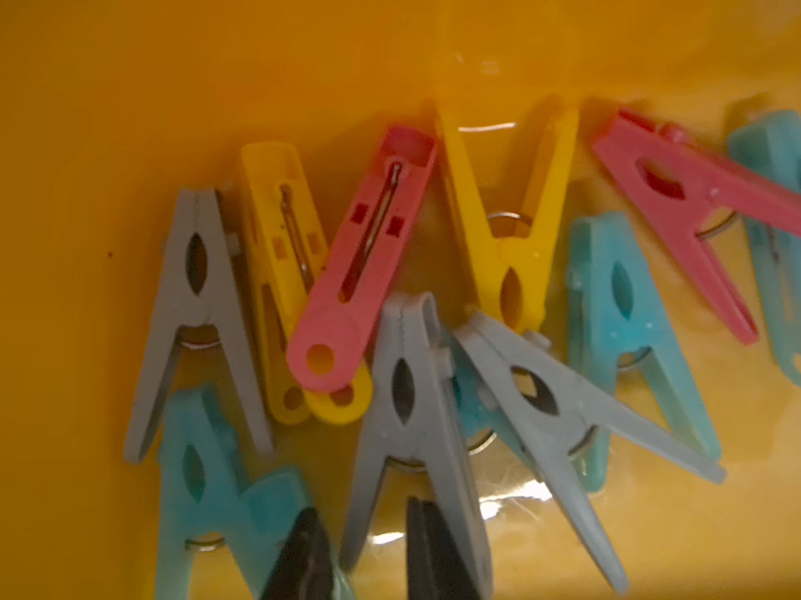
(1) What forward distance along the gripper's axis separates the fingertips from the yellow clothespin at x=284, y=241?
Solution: about 2.5 centimetres
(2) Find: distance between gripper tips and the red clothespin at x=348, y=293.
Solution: about 4.1 centimetres
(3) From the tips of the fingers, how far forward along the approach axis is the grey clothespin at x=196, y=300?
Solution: about 2.6 centimetres
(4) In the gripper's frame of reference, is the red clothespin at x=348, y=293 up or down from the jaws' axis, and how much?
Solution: up: 3.6 centimetres
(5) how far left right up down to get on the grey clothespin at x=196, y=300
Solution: left: 3.3 centimetres, up: 3.1 centimetres
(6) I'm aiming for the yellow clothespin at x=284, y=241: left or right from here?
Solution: left
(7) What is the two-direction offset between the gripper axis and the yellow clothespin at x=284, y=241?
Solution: left: 1.3 centimetres, up: 4.5 centimetres
